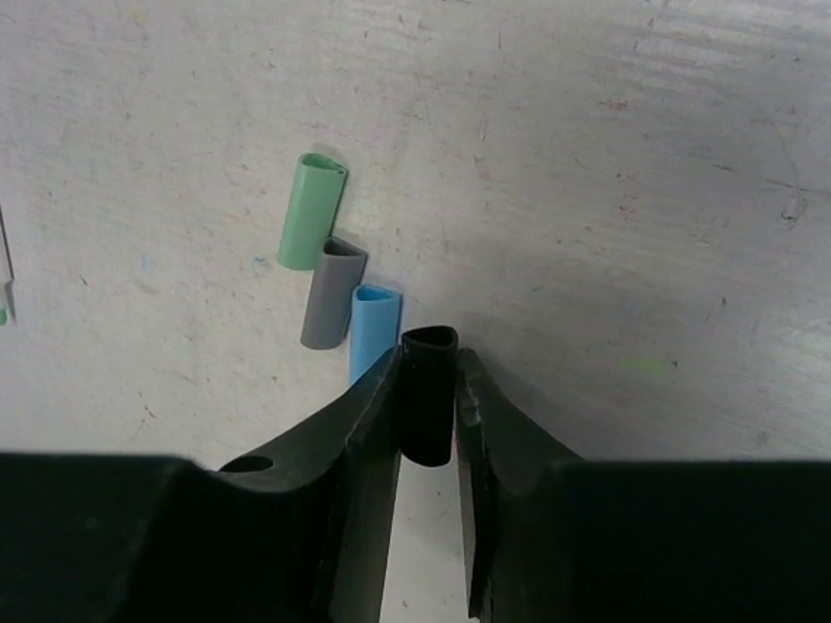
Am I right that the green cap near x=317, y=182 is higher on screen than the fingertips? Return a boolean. True.
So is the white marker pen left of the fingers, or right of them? Relative to the end effector, the white marker pen falls on the left.
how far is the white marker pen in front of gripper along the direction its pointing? The fingertips would draw level with the white marker pen after a forward move of 74 millimeters.
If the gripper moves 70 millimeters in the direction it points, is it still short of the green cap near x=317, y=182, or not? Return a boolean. False
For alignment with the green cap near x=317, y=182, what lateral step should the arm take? The lateral shift required before the jaws line up with the green cap near x=317, y=182 is 29 millimeters to the left.
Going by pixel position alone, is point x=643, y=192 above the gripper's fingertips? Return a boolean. True.
